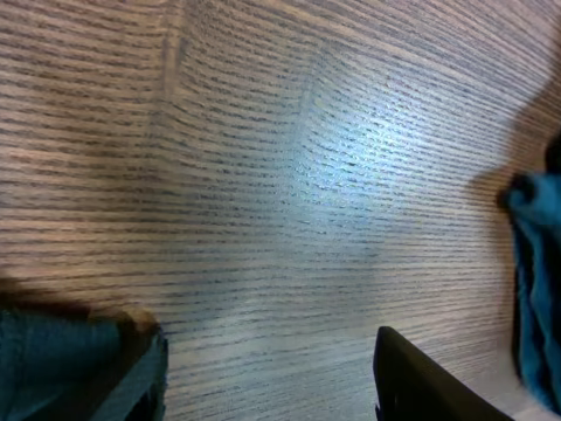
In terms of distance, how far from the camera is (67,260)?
0.080 meters

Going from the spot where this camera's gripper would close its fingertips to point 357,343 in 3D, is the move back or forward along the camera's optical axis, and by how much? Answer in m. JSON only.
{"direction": "forward", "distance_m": 0.050}

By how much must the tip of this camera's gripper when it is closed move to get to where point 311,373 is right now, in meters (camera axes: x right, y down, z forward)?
(0.014, 0.025, 0.041)

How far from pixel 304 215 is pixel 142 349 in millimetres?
56

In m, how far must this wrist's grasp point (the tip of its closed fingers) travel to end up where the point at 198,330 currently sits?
0.022

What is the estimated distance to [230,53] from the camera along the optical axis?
3.38 inches

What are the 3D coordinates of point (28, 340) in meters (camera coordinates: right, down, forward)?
(-0.047, 0.024, 0.069)

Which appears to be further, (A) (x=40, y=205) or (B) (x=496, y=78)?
(B) (x=496, y=78)

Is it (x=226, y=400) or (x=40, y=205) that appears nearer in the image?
(x=40, y=205)

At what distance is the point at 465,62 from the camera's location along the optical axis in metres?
0.131

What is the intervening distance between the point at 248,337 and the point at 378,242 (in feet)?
0.182

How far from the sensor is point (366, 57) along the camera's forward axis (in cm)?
10.7

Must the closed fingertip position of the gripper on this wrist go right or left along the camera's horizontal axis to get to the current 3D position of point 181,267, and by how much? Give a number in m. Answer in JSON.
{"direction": "left", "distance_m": 0.022}

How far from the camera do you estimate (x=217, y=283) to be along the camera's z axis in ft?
0.337

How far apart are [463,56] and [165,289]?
4.78 inches

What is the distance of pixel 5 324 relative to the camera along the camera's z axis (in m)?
0.066

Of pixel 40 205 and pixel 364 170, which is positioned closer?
pixel 40 205

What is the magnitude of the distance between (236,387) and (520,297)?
6.93 inches

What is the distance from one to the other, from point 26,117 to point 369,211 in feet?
0.322

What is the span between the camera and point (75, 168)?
0.076m

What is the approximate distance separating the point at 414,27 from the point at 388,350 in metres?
0.092

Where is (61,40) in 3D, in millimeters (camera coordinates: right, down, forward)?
(-40, -31, 68)

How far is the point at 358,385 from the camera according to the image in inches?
6.08

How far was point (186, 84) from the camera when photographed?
0.083 m

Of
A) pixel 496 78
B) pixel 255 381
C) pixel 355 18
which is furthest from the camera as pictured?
pixel 496 78

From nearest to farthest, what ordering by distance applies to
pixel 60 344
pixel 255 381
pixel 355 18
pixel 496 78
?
pixel 60 344 → pixel 355 18 → pixel 255 381 → pixel 496 78

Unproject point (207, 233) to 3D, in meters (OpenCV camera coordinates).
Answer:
(-0.019, 0.006, 0.096)
